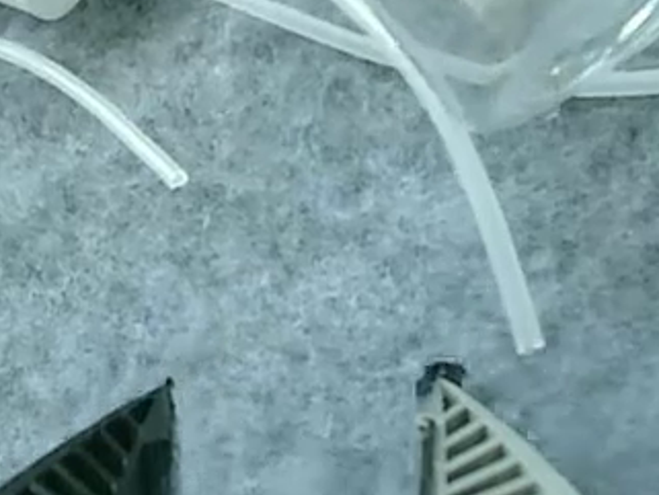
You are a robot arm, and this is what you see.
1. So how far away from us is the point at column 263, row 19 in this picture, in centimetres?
13.4 cm
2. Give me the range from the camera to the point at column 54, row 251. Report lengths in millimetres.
149 mm
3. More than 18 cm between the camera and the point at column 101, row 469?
no
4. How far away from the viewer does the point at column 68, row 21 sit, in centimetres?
14.5 cm
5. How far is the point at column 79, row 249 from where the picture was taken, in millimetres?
147 mm
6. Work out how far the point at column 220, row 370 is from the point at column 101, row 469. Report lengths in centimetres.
3.2 cm
